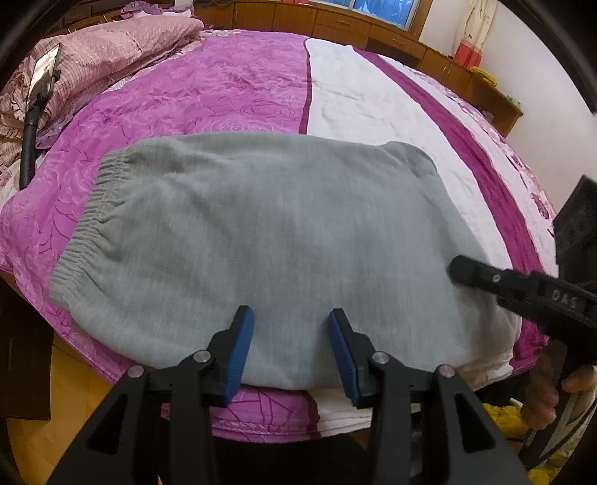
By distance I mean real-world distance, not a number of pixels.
point <466, 322> to point <296, 162> straight line = 6.9 in
camera depth of point <296, 162> = 6.1 in
camera depth of point <369, 74> = 19.0 in
straight-line distance point <369, 74> to point <435, 208> = 23.0 in
more distant of point <278, 140> / point <343, 101> = Point <343, 101>
point <319, 59> z-depth = 18.9 in
lens-to-point <435, 208> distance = 6.7 in
viewer distance to point <466, 322> = 5.1 in
